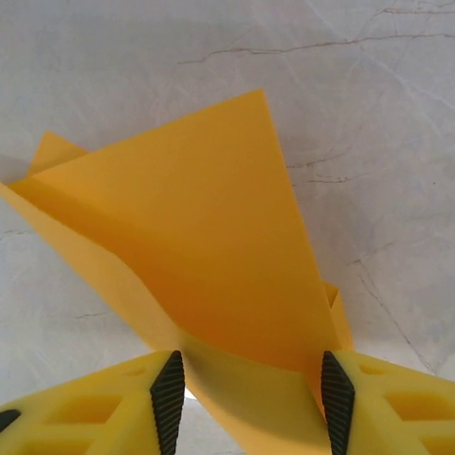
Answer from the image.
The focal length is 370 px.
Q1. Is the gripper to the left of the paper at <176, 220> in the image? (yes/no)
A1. no

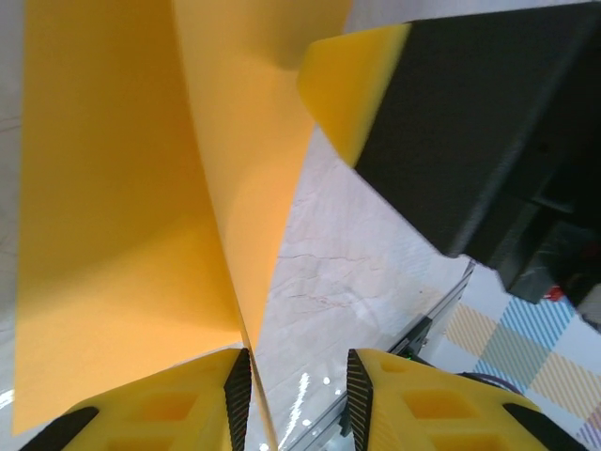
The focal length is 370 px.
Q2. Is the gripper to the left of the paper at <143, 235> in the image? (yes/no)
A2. no

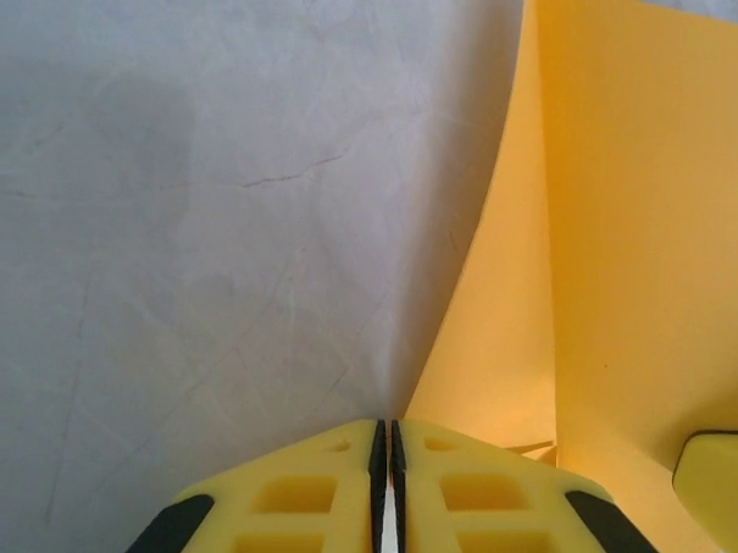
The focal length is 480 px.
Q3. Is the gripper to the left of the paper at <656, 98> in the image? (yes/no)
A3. yes

